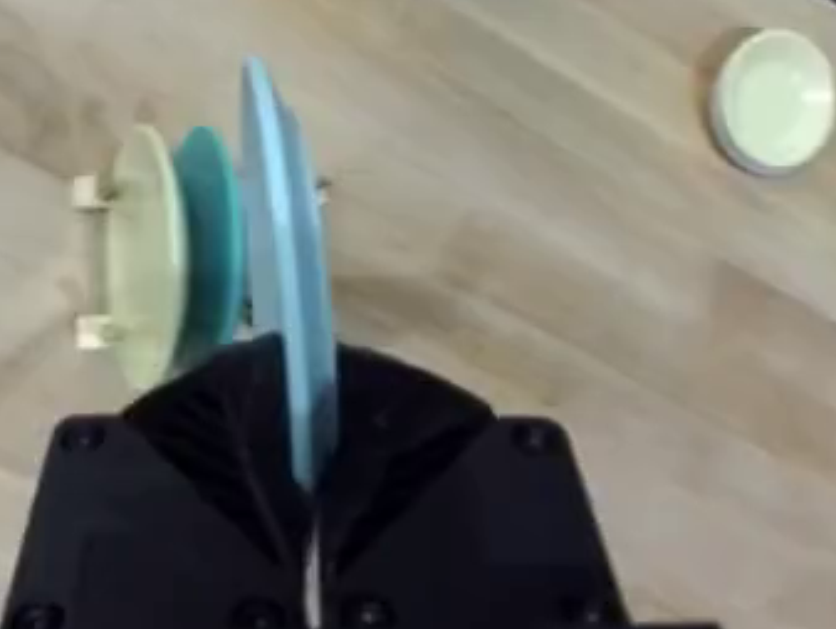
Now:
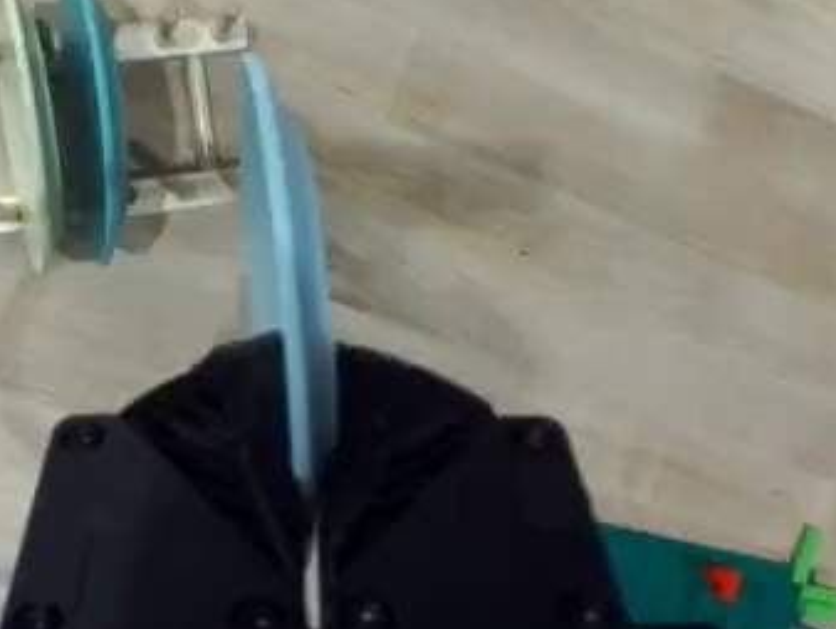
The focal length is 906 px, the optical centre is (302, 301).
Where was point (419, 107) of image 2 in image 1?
[464, 267]
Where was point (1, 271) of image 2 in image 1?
[92, 386]
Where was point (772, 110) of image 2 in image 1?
[761, 294]
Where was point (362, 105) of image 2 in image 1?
[416, 261]
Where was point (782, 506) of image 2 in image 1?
out of view
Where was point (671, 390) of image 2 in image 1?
[667, 538]
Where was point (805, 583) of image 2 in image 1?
out of view
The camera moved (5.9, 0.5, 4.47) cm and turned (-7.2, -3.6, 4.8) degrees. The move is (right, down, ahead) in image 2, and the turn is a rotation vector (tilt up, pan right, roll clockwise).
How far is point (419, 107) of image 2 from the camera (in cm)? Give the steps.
In image 1: (464, 267)
Lens distortion: small
Without the rotation = (464, 267) rotated by (7.2, 3.6, -4.8) degrees = (518, 134)
Parallax in x = 518 - 419 = 99 px
Pixels from centre = 518 - 302 = 216 px
Depth = (focal length * move right - pixels from centre * move ahead) / parallax = (906 * 5.9 - 216 * 4.47) / 99 = (5345.4 - 965.52) / 99 = 4379.88 / 99 = 44.2 cm
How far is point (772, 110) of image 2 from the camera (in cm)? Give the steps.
In image 1: (761, 294)
Lens distortion: small
Without the rotation = (761, 294) rotated by (7.2, 3.6, -4.8) degrees = (834, 134)
Parallax in x = 834 - 772 = 62 px
Pixels from centre = 834 - 302 = 532 px
Depth = (focal length * move right - pixels from centre * move ahead) / parallax = (906 * 5.9 - 532 * 4.47) / 62 = (5345.4 - 2378.04) / 62 = 2967.36 / 62 = 47.9 cm
